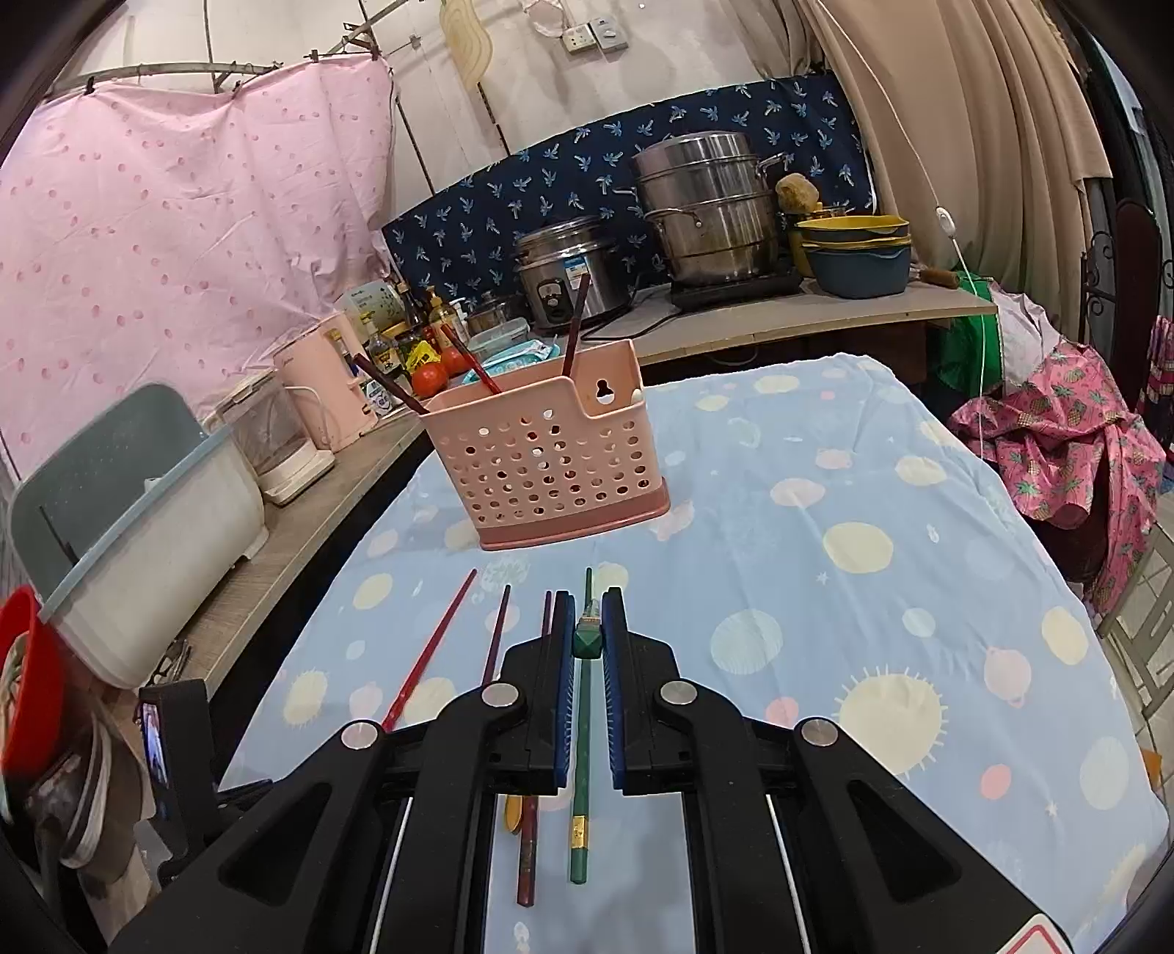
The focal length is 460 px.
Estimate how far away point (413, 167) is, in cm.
114.2
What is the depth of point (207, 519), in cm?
43.8
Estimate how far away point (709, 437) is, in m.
0.485
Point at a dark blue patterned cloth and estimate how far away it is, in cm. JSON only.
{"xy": [454, 243], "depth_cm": 121.3}
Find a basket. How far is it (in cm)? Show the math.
Position in the image: (552, 459)
Edges: (452, 480), (649, 425)
Size in the image = sqrt((649 - 452)^2 + (480 - 425)^2) = 205 px
Actual size: about 18.0 cm
Distance from the camera = focal length * actual size / size in the image = 460 * 18.0 / 205 = 40.4 cm
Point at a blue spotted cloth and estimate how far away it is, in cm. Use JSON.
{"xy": [837, 561], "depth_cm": 28.8}
